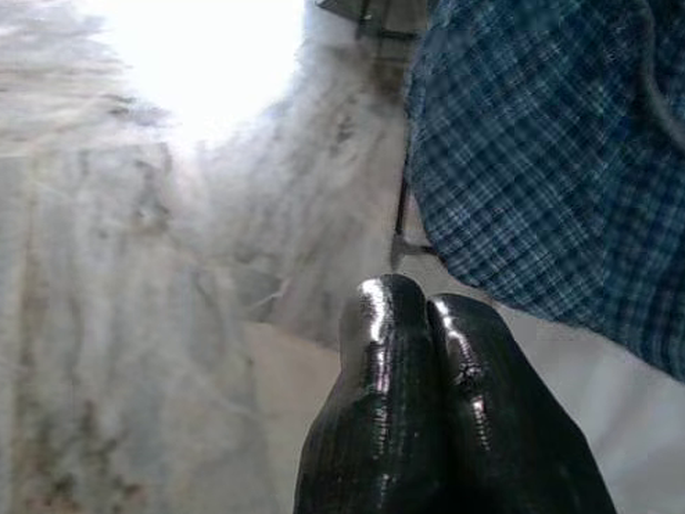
camera range to the spot at pixel (467, 385) (metres): 0.07
Euclidean the spot at pixel (241, 175)–the spot at pixel (462, 63) (metres): 0.72
distance camera to the spot at pixel (619, 450) (metres): 0.68
the spot at pixel (85, 105) depth value (metres): 1.17
3D dist the spot at pixel (558, 241) to the spot at pixel (619, 450) (metres): 0.38
the spot at pixel (255, 151) vs the spot at pixel (558, 241) closest: spot at pixel (558, 241)
closest between the spot at pixel (241, 175) and the spot at pixel (462, 63): spot at pixel (462, 63)
